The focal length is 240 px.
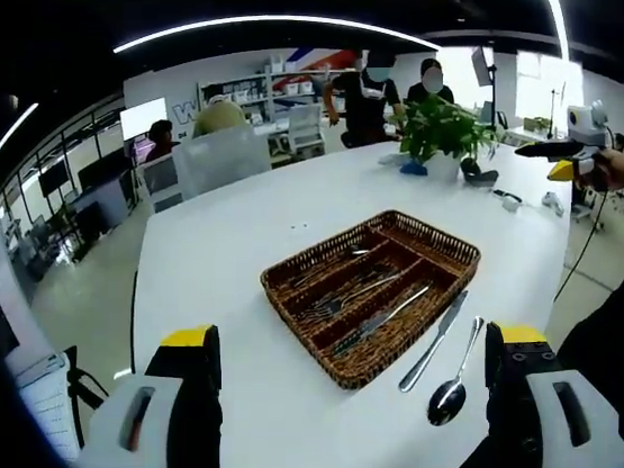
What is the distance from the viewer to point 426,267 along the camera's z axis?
1.283ft

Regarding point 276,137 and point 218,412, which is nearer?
point 218,412

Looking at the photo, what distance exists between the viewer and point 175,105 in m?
3.723

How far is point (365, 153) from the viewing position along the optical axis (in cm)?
121.0

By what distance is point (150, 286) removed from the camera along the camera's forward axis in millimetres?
492

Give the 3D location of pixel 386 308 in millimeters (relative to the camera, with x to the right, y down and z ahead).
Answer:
(120, 124, 365)

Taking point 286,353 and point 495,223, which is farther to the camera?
point 495,223

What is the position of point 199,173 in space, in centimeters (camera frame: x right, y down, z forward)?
(-54.2, -27.7, 101.6)

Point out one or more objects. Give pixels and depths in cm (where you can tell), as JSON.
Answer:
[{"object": "spoon", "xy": [454, 389], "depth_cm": 22.0}, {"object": "table knife", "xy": [434, 341], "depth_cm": 29.6}, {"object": "brown wicker cutlery tray", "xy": [303, 327]}, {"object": "potted green plant", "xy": [440, 131], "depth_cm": 64.5}]

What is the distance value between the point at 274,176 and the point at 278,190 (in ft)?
0.665

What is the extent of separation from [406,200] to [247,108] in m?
4.812

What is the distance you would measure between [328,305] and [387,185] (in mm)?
562

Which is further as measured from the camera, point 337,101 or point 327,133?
point 337,101

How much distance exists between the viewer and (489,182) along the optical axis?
664mm

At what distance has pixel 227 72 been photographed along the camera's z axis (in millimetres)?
3843

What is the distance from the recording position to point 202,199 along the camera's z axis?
3.096ft

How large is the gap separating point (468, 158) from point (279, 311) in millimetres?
861

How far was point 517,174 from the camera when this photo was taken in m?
0.803
